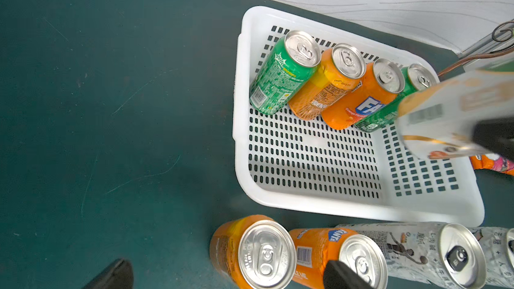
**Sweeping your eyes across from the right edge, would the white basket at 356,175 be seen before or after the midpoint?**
Before

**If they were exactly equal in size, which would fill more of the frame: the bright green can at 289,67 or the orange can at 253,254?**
The orange can

